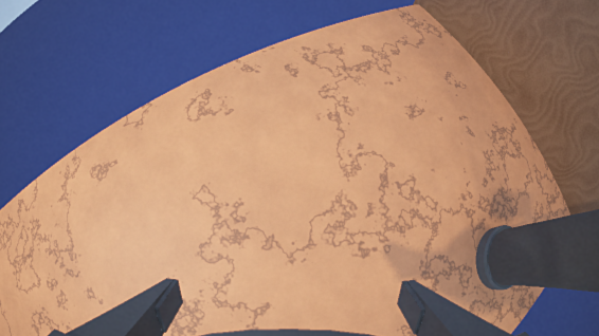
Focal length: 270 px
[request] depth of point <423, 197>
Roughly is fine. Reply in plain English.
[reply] The distance from the camera to point <423, 197> is 31cm.
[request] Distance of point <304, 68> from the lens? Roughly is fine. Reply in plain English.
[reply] Point <304, 68> appears at a camera distance of 36cm.
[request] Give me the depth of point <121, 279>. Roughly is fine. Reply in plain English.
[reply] The estimated depth of point <121, 279> from the camera is 25cm.
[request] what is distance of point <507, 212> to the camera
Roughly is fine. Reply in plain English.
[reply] The estimated depth of point <507, 212> from the camera is 31cm.
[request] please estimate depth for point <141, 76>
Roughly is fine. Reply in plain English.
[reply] The picture puts point <141, 76> at a depth of 146cm.
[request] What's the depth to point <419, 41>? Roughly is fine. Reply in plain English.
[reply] The picture puts point <419, 41> at a depth of 41cm.
